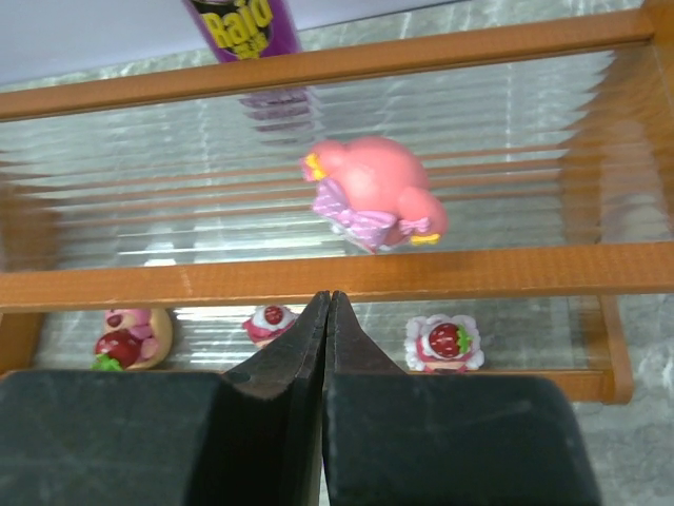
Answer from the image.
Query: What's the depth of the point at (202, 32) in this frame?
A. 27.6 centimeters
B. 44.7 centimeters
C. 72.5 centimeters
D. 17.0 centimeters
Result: A
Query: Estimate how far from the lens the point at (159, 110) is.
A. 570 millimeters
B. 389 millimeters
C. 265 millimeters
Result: C
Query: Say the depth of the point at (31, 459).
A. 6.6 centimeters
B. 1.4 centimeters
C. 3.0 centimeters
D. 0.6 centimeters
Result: C
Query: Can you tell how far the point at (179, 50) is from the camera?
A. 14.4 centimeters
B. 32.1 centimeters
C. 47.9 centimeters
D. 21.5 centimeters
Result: C
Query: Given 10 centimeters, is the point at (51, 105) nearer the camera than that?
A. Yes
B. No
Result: B
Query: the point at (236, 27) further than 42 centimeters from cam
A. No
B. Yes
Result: A
